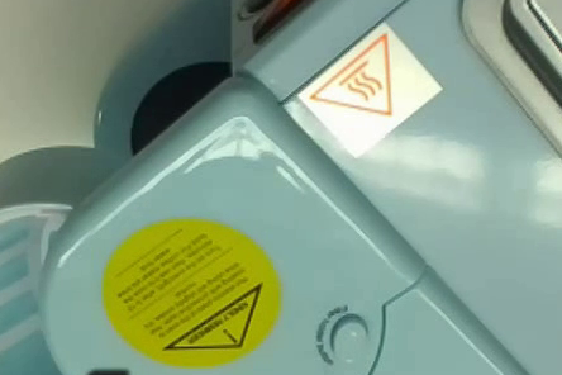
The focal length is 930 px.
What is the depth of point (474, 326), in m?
0.345
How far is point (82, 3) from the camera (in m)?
0.489
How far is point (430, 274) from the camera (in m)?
0.335
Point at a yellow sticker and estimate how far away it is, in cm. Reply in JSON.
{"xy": [189, 281], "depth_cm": 33.5}
